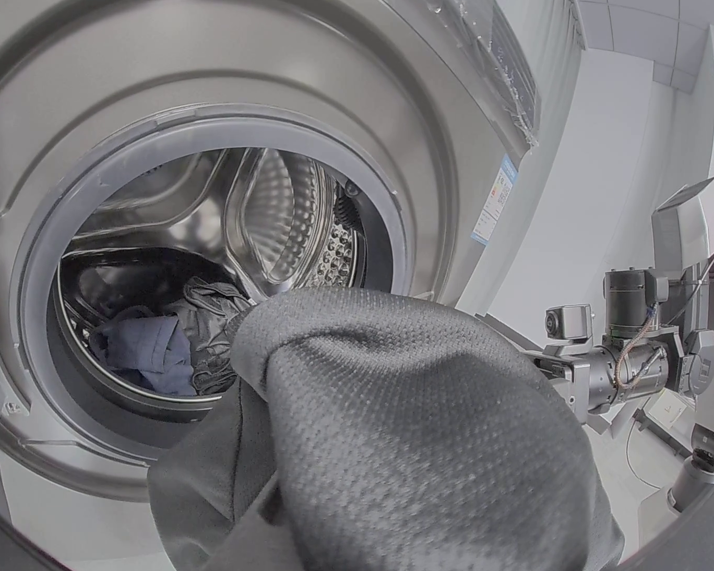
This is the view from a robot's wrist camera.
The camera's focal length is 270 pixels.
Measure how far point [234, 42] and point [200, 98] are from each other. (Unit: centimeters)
The distance is about 3.5 centimeters.

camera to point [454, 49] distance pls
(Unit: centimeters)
I'd say 16.4 centimeters.

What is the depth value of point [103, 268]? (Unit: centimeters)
32.0 centimeters or so.

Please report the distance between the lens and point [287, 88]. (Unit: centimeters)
Roughly 12.9 centimeters.

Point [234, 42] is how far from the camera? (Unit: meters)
Somewhere near 0.098 meters.

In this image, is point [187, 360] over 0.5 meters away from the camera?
no

